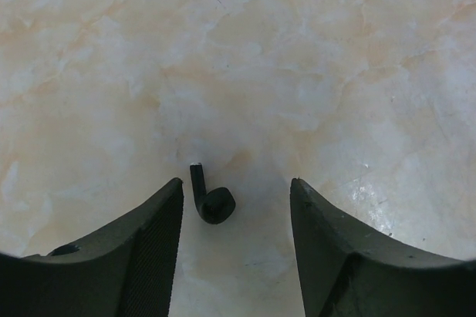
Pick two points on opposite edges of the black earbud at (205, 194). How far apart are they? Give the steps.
Real size ≈ 2.5 cm
Edge pixels: (191, 180), (227, 216)
Size in the image = √((227 - 191)² + (216 - 180)²) = 51 px
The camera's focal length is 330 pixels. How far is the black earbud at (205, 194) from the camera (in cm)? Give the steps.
Depth = focal length × real size / size in the image = 330 × 2.5 / 51 = 16.2 cm
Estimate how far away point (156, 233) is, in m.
0.096
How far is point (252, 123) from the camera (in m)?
0.169
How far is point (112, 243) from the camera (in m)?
0.078
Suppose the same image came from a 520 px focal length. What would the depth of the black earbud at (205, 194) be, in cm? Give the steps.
Depth = focal length × real size / size in the image = 520 × 2.5 / 51 = 25.5 cm
